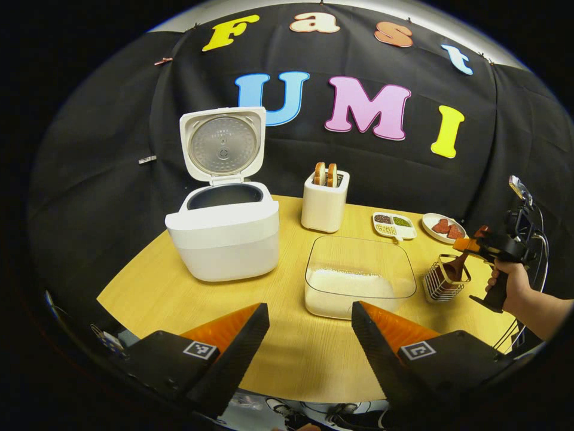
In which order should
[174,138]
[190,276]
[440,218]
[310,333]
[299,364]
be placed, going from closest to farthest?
[299,364] < [310,333] < [190,276] < [440,218] < [174,138]

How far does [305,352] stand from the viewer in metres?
0.256

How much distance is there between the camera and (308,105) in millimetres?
650

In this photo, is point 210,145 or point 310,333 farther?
point 210,145

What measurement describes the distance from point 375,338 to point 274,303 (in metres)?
0.320

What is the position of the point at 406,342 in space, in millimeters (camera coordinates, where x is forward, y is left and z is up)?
(68, -64, -81)

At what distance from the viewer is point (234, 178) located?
567mm

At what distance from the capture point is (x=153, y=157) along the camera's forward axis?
0.784m

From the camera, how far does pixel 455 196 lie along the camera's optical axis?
2.101 feet

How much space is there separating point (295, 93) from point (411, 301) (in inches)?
34.94

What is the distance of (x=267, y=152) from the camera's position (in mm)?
781

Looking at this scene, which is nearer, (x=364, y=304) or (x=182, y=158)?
(x=364, y=304)

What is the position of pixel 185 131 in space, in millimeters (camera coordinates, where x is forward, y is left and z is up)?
(426, 285, 260)

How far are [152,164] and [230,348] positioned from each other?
1.079 metres

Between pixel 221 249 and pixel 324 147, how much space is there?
608 mm

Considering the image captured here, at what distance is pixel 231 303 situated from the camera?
1.187ft

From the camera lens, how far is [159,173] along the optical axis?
84.8 centimetres

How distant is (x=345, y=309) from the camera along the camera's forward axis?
0.293 meters

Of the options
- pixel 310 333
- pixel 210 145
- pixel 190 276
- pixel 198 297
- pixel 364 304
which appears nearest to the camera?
pixel 364 304

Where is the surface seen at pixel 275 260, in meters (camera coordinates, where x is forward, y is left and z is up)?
(0.406, 0.025, -0.110)

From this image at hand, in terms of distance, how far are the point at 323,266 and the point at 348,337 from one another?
0.199 m

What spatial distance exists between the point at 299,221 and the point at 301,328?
405 millimetres

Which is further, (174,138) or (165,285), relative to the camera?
(174,138)
